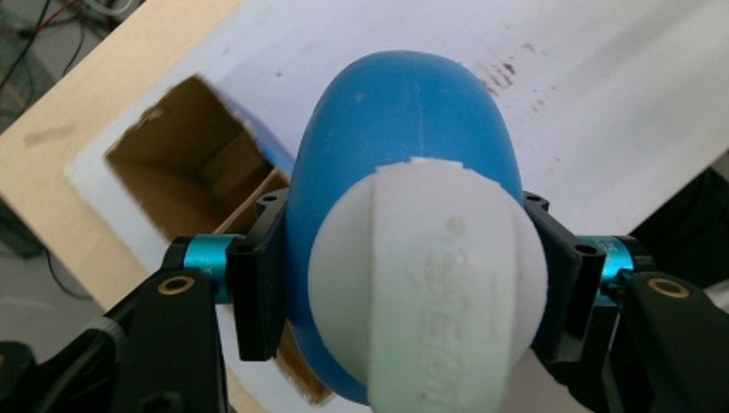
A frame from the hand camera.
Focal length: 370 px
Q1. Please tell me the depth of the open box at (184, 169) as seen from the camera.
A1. 0.404 m.

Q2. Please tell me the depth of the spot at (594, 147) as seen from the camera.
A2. 0.436 m.

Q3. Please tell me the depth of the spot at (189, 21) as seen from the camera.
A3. 0.443 m.

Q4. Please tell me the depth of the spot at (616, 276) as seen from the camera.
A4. 0.075 m.

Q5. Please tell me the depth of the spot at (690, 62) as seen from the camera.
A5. 0.431 m.

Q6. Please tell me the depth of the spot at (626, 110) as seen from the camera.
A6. 0.434 m.

